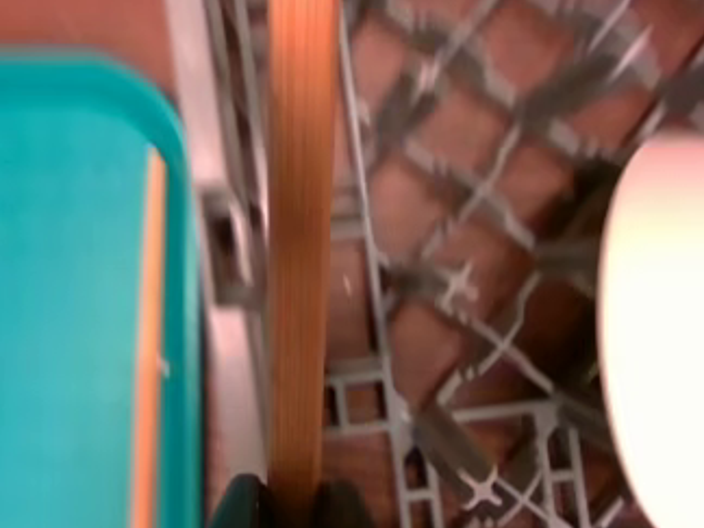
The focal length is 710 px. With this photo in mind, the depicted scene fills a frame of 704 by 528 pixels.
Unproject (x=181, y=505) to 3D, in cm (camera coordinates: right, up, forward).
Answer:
(-6.3, -8.9, 25.6)

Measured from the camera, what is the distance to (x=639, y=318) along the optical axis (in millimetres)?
173

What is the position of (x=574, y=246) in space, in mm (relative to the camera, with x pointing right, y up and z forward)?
(76, 6, 249)

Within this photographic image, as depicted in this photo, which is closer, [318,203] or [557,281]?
[318,203]

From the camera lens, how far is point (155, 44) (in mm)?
262

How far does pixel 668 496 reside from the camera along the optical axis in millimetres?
183

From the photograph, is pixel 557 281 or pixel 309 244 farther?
pixel 557 281

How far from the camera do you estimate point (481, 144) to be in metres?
0.27

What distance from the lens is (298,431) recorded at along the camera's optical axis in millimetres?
88

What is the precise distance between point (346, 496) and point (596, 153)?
21.1cm

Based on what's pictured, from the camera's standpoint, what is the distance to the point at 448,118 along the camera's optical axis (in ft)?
0.87

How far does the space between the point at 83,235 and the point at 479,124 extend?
154 millimetres

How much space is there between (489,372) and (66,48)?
201 mm

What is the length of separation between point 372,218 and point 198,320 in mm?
74

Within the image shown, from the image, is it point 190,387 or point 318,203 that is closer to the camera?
point 318,203

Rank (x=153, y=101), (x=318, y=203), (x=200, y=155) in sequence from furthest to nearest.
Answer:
(x=153, y=101) > (x=200, y=155) > (x=318, y=203)

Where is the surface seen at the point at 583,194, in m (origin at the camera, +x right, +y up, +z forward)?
(0.084, 0.026, 0.266)

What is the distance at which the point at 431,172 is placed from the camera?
0.863 feet

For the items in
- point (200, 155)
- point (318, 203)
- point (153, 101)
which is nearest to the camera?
point (318, 203)

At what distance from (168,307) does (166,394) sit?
33 millimetres

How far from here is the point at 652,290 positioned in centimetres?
17.1

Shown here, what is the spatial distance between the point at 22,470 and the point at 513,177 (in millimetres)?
215

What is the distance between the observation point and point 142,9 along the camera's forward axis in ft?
0.86
